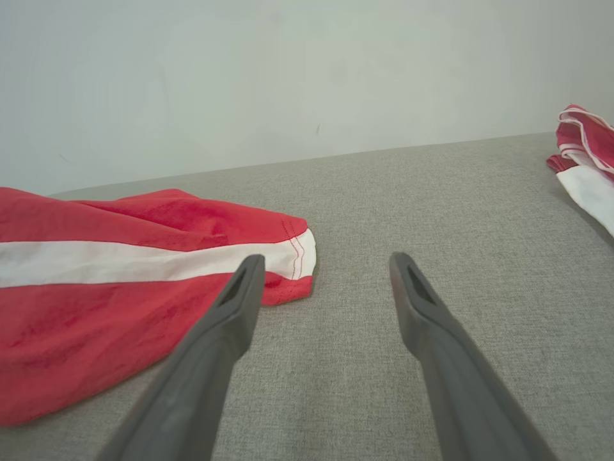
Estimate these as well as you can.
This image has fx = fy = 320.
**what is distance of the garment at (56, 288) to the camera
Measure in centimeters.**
20.1 centimeters.

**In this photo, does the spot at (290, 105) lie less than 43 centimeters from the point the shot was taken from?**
Nope.

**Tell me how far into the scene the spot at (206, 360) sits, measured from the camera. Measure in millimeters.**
71 millimeters.

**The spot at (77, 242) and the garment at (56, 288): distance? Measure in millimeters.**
34 millimeters.

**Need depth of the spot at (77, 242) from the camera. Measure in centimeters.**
22.1 centimeters.

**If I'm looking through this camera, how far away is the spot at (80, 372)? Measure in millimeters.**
183 millimeters.

